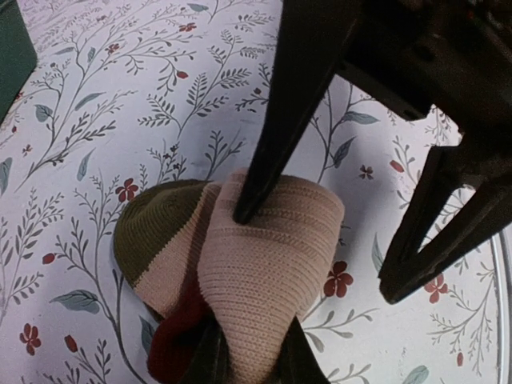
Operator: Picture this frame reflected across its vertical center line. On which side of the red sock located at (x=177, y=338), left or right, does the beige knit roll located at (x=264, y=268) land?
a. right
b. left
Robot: b.
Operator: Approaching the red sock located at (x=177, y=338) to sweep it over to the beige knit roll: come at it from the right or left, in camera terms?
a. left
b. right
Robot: a.
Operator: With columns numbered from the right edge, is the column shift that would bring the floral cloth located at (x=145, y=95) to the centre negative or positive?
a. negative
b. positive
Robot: a.
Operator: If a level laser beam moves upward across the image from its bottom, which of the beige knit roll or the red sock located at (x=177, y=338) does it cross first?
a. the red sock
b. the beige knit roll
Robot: a.
